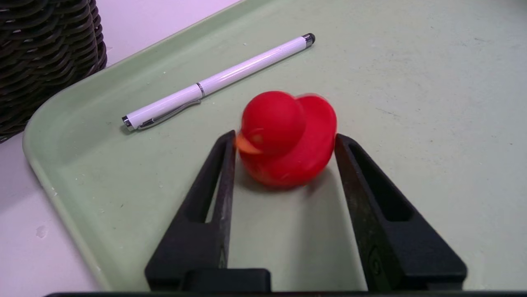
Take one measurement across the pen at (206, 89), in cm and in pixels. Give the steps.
True size ≈ 13.6 cm
Endpoints: (126, 126), (314, 40)
Size in pixels = sqrt((314 - 126)^2 + (126 - 40)^2) = 207 px
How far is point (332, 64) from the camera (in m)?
0.18
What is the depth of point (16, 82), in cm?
14.8
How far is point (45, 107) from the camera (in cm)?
15.7
